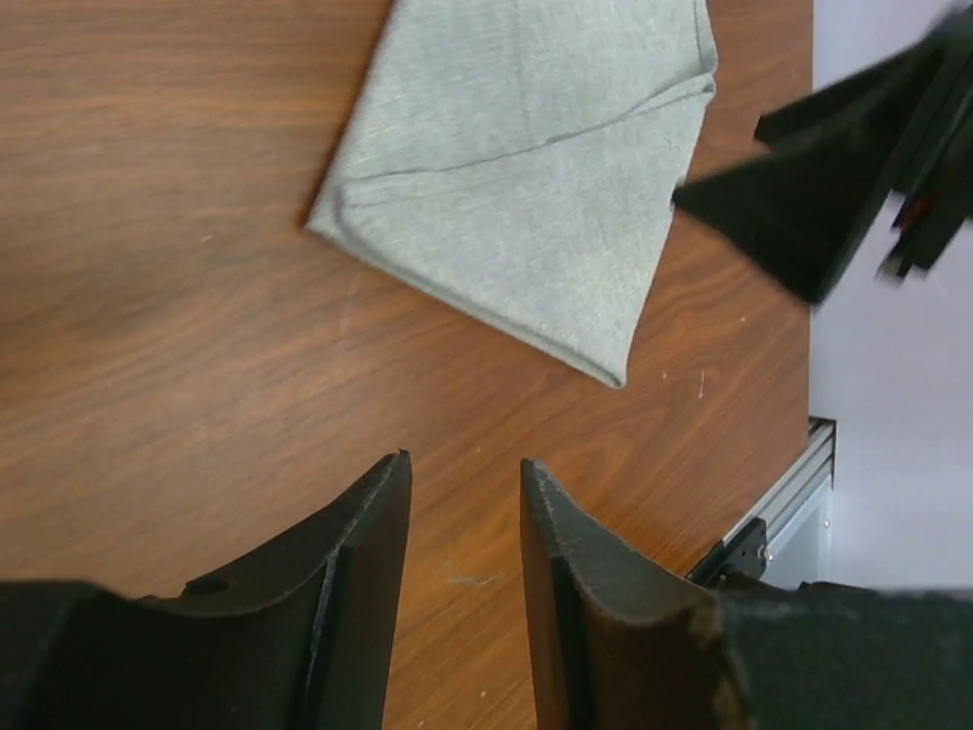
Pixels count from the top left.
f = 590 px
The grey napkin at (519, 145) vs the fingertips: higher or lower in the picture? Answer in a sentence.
The grey napkin at (519, 145) is higher in the picture.
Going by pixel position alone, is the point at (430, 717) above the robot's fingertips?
No.
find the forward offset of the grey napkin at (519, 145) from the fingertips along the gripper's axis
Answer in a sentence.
Along the gripper's pointing direction, the grey napkin lies ahead of the fingertips by 22.3 centimeters.
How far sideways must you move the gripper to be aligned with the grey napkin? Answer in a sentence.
With respect to the gripper tips, the lateral displacement of the grey napkin is 2.2 centimeters to the right.
